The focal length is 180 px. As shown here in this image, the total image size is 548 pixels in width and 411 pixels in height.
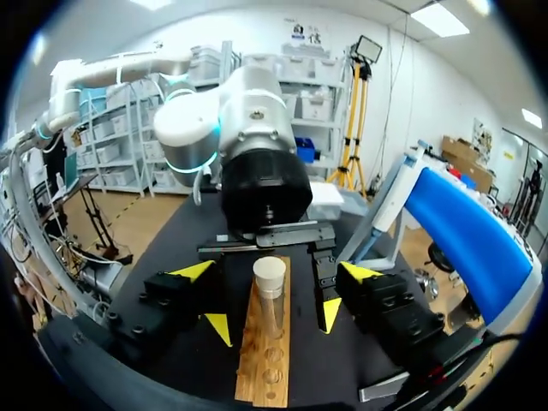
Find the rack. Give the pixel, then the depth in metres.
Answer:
[264, 354], 0.150 metres

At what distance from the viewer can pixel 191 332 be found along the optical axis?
0.730ft

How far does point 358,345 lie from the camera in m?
0.209

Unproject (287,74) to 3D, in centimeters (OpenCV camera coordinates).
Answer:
(8.9, -119.6, 141.1)

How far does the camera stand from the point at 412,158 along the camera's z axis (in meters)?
0.186

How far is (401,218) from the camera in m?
0.292

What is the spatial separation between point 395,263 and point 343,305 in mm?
195

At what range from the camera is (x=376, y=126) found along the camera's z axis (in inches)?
79.73

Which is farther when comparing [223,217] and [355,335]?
[223,217]

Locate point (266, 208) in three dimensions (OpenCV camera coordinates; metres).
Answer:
(-0.008, 0.006, 0.126)

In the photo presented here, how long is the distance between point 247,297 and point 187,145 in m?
0.284

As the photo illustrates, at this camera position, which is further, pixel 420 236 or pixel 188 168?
pixel 420 236

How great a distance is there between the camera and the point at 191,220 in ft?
1.656

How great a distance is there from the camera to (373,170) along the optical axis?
2344 mm

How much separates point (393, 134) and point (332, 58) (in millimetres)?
1327

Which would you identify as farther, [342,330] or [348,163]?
[348,163]

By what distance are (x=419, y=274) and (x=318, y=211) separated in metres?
1.365

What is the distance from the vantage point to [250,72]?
0.744ft

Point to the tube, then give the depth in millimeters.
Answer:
(270,300), 125 millimeters
